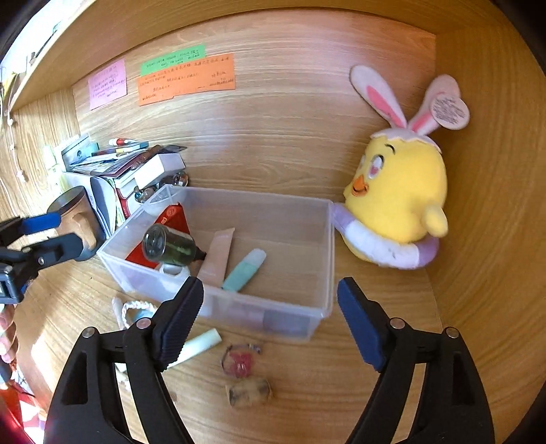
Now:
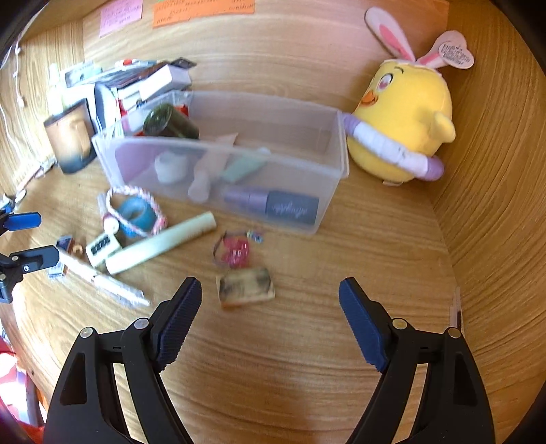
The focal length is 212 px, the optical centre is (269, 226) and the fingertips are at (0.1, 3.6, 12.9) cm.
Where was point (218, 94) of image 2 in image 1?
[211, 190]
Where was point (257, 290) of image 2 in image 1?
[259, 397]
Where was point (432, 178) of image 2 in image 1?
[425, 265]
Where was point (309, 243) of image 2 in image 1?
[304, 349]
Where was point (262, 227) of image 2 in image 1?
[261, 339]
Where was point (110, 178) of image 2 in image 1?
[120, 283]
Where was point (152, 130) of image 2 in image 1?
[150, 252]
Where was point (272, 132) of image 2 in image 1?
[267, 226]
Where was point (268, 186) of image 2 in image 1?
[263, 304]
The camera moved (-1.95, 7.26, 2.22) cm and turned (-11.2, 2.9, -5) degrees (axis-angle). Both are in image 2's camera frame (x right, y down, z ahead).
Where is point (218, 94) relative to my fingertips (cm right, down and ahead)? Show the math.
Same point in image 1: (211, 190)
Lens distortion: too large to triangulate
Depth by eye ≈ 24.9 cm
Right of the camera ≈ -7.1 cm
Down from the camera ≈ -18.5 cm
From the fingertips = (right, down, depth) − fingertips = (-7.1, -18.5, 24.9) − (0.1, 3.6, 12.9) = (-7.2, -22.1, 12.0) cm
Between the fingers? no
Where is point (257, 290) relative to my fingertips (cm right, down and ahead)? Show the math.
Same point in image 1: (259, 397)
Lens distortion: too large to triangulate
Depth by eye ≈ 14.2 cm
Right of the camera = (x − centre x) × depth / focal length = (257 − 269) × 14.2 / 212 = -0.8 cm
Down from the camera = (y − centre y) × depth / focal length = (290 − 226) × 14.2 / 212 = 4.3 cm
From the fingertips = (right, down, depth) − fingertips = (-0.8, 4.3, 14.2) − (0.1, 3.6, 12.9) = (-0.9, 0.7, 1.3) cm
Between the fingers? maybe
